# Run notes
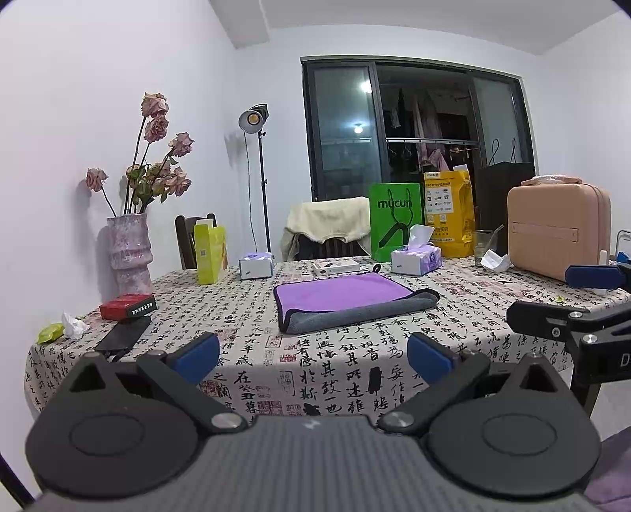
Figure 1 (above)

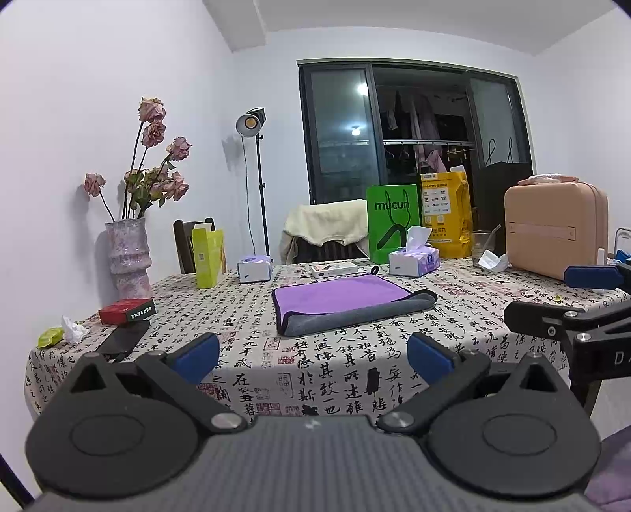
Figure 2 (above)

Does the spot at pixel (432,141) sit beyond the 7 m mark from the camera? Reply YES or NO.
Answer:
NO.
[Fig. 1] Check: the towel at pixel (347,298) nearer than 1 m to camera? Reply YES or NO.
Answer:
YES.
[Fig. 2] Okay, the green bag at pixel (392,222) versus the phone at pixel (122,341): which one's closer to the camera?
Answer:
The phone.
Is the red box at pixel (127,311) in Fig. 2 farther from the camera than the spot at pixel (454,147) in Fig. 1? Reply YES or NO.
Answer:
NO.
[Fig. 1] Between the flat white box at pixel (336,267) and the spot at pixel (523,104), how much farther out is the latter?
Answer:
1.32 m.
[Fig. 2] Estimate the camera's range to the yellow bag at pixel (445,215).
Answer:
0.96 m.
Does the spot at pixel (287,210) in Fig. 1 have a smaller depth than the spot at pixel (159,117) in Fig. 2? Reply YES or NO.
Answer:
NO.
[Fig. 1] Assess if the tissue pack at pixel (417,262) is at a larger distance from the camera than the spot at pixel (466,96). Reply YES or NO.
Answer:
NO.
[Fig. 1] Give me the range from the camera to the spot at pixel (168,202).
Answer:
1.14 m.
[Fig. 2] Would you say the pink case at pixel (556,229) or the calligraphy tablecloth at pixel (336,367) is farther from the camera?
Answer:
The pink case.
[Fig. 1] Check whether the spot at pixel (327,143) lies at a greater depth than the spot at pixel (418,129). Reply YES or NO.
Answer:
NO.
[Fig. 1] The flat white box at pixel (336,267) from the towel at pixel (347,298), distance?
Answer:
0.26 m.
